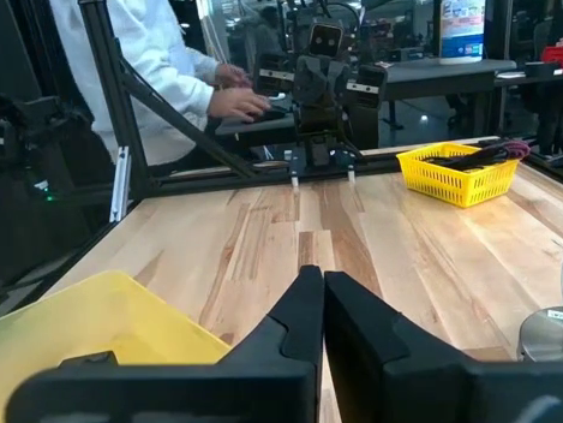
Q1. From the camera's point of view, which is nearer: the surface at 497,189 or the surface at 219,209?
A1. the surface at 497,189

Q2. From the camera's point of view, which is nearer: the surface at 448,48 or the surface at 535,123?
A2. the surface at 448,48

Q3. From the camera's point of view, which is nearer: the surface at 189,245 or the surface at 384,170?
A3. the surface at 189,245

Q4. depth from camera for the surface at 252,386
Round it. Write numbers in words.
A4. three centimetres

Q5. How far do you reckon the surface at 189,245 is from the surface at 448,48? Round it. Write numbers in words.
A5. ninety-three centimetres

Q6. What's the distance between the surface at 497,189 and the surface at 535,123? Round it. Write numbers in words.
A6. three hundred nine centimetres

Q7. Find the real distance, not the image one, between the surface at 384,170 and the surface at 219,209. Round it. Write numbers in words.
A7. thirty-three centimetres

